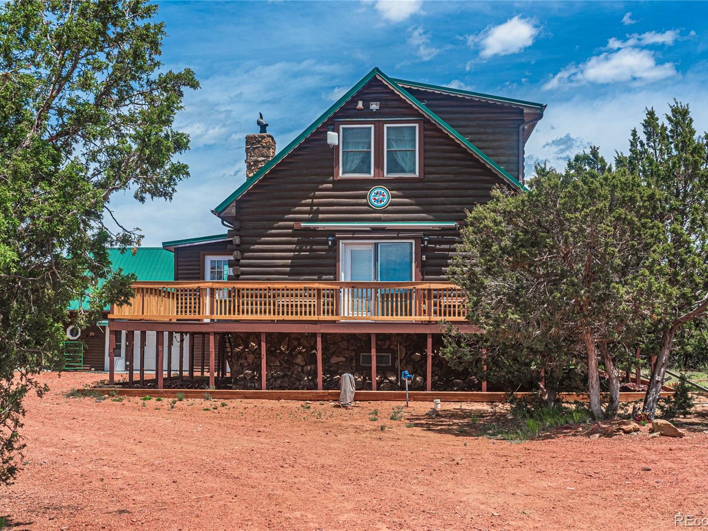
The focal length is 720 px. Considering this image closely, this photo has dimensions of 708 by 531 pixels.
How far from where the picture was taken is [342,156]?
2035 cm

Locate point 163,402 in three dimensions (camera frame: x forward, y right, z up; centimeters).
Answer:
(1760, -468, -337)

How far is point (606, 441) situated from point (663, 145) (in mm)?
5541

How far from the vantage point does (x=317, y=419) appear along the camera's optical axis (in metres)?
15.4

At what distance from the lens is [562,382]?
1633cm

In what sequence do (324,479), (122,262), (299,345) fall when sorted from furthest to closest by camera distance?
(122,262)
(299,345)
(324,479)

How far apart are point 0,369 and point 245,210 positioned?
529 inches

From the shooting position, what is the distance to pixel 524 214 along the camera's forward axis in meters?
12.7

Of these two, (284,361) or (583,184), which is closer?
(583,184)

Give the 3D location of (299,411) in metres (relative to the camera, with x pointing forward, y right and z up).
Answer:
(16.51, -1.25, -3.36)

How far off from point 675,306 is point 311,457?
268 inches

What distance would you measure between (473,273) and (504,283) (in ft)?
2.46

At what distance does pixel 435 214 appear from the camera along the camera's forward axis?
65.4 ft

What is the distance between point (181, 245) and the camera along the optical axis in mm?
25196

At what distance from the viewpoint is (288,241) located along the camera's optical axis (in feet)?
66.6

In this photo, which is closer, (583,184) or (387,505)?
(387,505)

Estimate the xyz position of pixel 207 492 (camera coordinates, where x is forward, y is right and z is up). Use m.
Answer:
(9.19, -1.88, -2.91)

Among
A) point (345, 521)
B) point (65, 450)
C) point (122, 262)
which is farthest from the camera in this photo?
point (122, 262)

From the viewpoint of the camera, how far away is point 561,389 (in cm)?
1829

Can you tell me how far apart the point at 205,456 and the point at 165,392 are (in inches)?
290

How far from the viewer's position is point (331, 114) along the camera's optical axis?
65.9ft

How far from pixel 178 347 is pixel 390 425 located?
58.0 ft

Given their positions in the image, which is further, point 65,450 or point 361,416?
point 361,416
